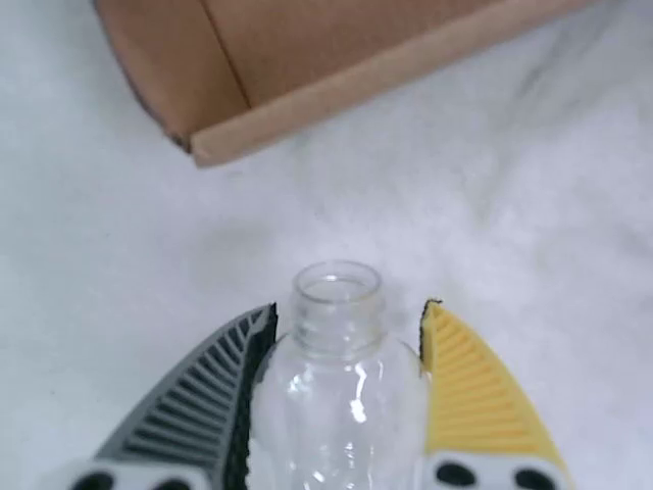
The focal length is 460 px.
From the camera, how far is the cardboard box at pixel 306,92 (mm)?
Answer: 68
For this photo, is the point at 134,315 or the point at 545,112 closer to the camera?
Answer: point at 545,112
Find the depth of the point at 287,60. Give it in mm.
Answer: 120
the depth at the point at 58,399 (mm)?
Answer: 150
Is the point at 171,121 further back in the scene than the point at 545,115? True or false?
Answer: False
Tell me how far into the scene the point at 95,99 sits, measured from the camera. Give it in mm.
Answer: 128
